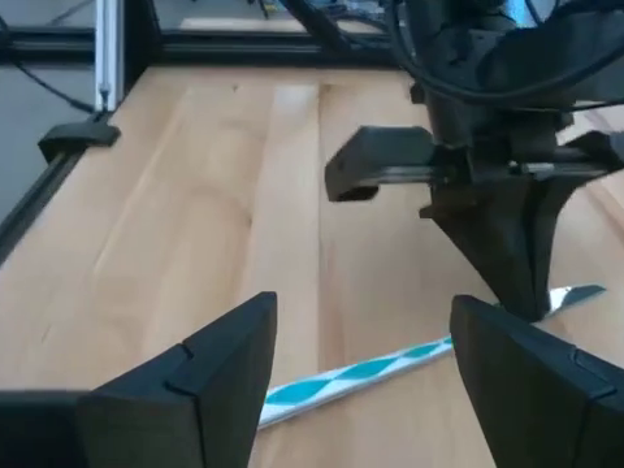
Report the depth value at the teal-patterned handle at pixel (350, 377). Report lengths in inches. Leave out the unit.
8.0
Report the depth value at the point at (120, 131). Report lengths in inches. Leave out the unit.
15.1
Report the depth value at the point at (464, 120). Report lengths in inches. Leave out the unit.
8.0
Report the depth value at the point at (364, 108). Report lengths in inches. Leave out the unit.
16.7
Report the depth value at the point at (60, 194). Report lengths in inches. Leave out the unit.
12.7
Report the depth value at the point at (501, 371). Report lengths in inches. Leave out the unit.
3.1
